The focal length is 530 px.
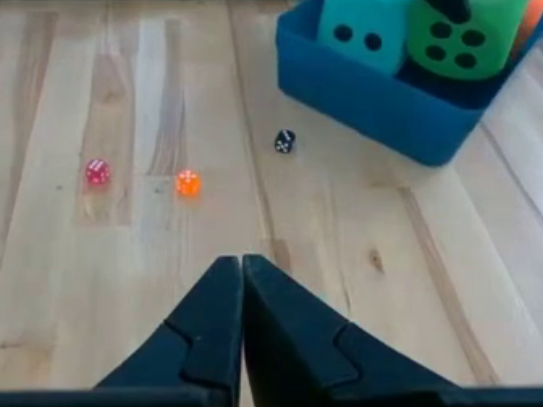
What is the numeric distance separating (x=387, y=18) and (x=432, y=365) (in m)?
0.287

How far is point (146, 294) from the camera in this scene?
0.336m

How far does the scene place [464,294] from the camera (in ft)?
1.225

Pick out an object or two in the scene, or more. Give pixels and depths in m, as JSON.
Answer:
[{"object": "blue tray", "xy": [398, 112], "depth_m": 0.437}, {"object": "teal die", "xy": [361, 18], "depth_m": 0.470}, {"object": "green die", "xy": [463, 39], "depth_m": 0.444}]

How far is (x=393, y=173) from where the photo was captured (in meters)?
0.443

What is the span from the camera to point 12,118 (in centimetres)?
42.8

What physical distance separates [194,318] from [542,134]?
1.630ft

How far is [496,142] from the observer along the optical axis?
0.484 meters

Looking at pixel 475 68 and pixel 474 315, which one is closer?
pixel 474 315

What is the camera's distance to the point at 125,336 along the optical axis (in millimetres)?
315

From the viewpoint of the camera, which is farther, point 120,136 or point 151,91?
point 151,91

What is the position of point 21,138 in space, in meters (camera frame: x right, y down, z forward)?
(-0.208, -0.055, 0.415)

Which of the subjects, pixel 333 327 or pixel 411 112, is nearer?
pixel 333 327

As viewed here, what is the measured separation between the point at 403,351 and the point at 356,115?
20.7cm

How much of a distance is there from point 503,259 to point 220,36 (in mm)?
342

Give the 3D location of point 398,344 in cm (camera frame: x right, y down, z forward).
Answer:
(7.7, 8.8, 34.1)

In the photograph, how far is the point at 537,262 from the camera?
0.400 m

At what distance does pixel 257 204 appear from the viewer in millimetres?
401
